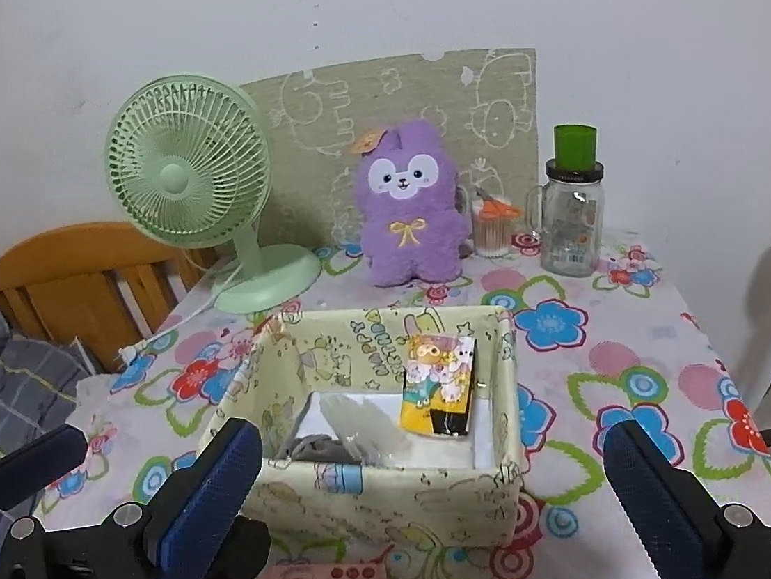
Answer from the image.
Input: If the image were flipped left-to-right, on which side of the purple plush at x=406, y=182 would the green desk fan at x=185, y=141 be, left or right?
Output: right
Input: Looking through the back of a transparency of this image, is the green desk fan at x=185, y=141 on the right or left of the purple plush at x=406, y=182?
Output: right
